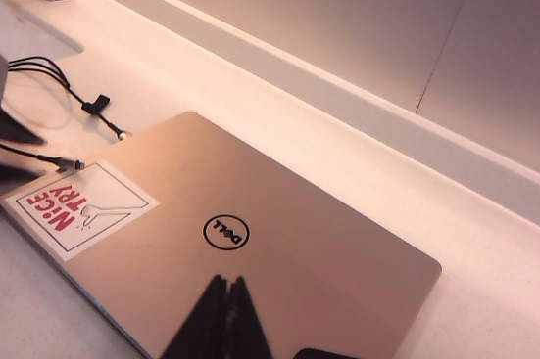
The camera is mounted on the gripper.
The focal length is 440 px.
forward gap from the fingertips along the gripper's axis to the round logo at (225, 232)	8 in
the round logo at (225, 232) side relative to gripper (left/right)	left
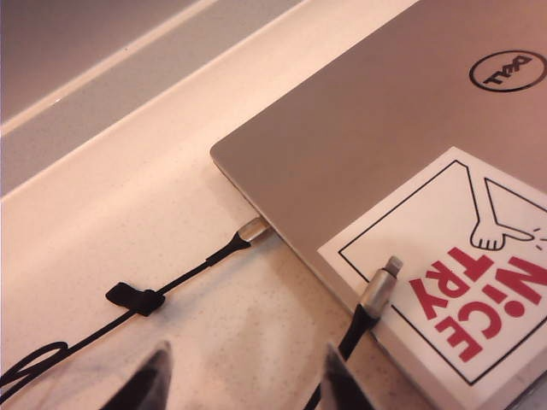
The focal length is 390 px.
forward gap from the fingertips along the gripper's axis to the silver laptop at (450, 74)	7 in
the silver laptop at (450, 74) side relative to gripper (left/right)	right
